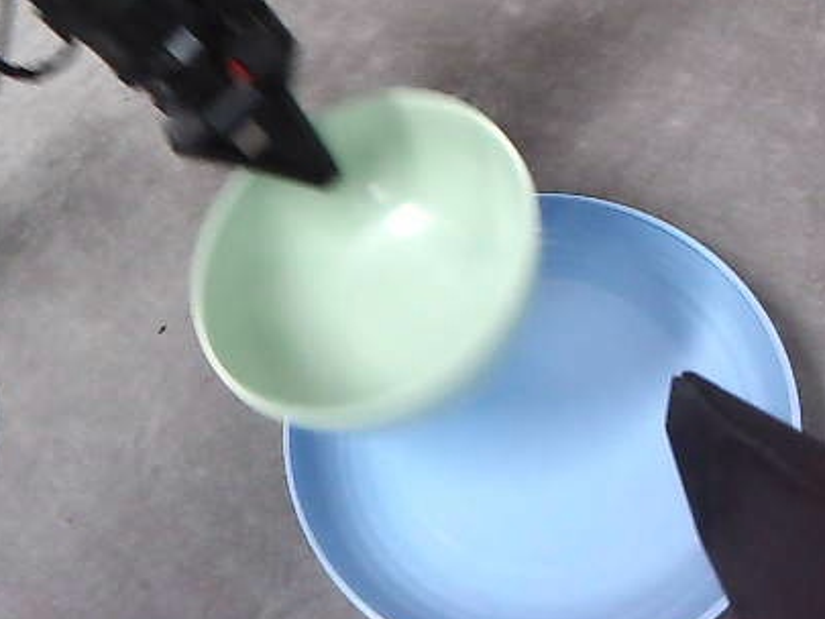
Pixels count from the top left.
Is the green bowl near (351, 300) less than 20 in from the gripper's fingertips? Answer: yes
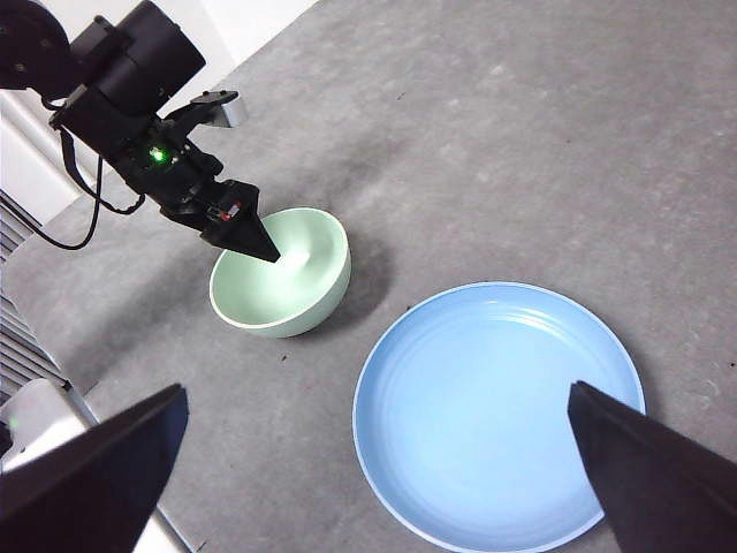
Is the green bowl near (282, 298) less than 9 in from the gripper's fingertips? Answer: no
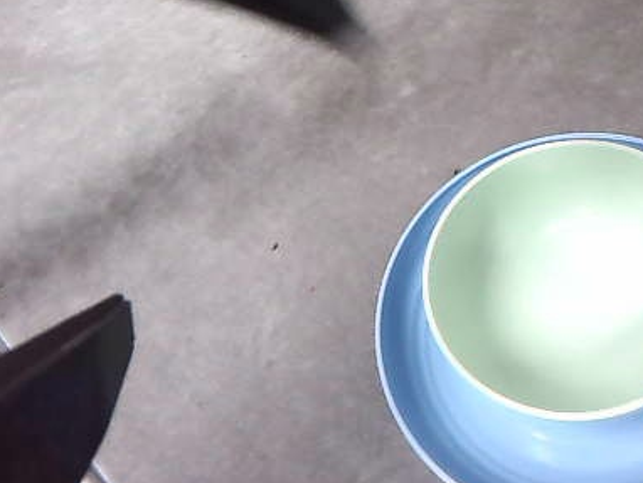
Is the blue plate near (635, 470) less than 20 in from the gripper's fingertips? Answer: yes
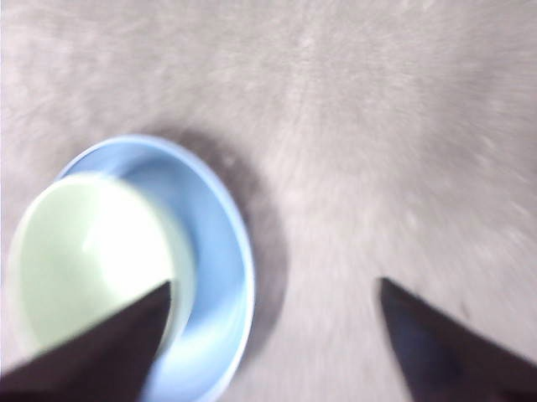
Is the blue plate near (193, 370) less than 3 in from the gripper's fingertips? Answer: no
